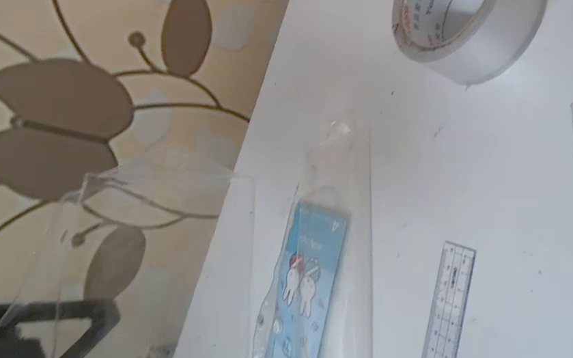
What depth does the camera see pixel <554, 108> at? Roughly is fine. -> 10 in
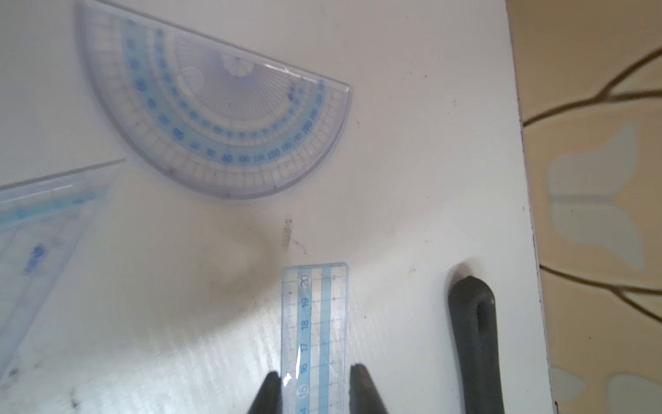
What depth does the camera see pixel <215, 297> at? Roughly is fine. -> 5 in
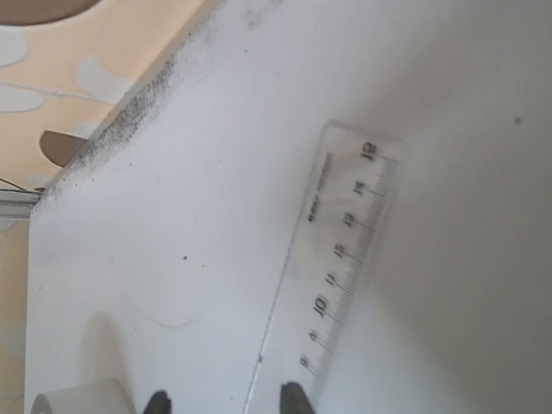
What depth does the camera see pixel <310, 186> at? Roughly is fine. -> 6 in
